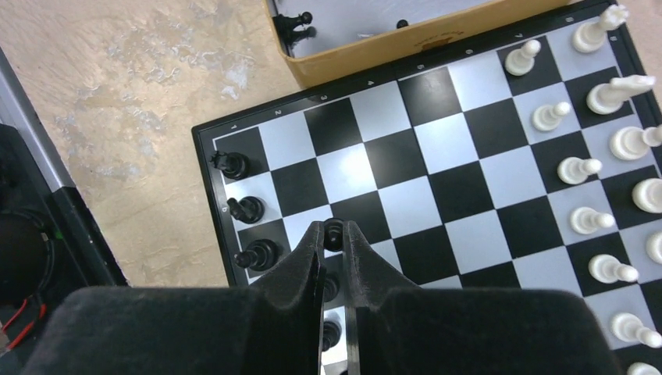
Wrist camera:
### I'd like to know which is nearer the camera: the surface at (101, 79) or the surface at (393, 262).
The surface at (393, 262) is closest.

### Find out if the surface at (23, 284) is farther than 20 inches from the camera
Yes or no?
no

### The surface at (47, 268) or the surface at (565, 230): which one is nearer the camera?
The surface at (565, 230) is nearer.

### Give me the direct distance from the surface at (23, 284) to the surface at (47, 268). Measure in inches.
Around 0.6 inches, point to point.

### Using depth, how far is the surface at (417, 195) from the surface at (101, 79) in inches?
I'd say 9.9 inches.

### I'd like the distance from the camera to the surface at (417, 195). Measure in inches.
8.3 inches, roughly.

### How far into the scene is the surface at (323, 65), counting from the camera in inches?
That's 7.8 inches.

